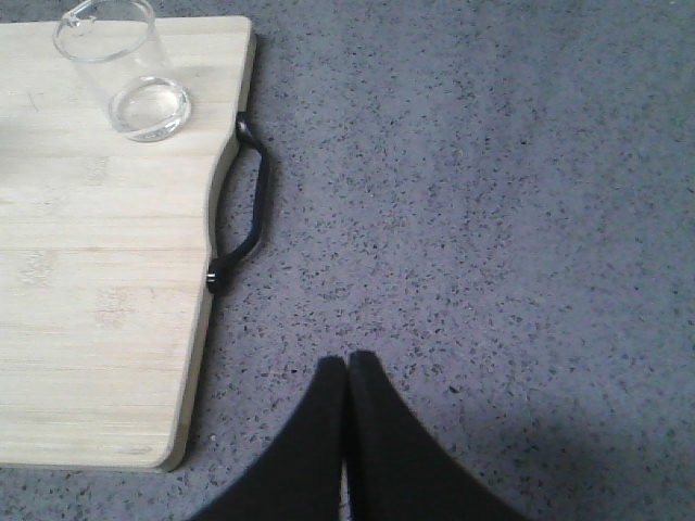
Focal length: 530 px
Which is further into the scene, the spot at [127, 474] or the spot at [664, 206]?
The spot at [664, 206]
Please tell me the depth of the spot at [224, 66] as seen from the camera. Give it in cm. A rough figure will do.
33 cm
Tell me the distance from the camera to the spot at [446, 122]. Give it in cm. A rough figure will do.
32 cm
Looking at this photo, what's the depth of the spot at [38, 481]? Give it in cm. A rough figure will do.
23 cm
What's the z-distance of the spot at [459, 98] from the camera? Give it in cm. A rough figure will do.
33 cm
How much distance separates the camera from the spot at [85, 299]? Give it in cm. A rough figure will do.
25 cm
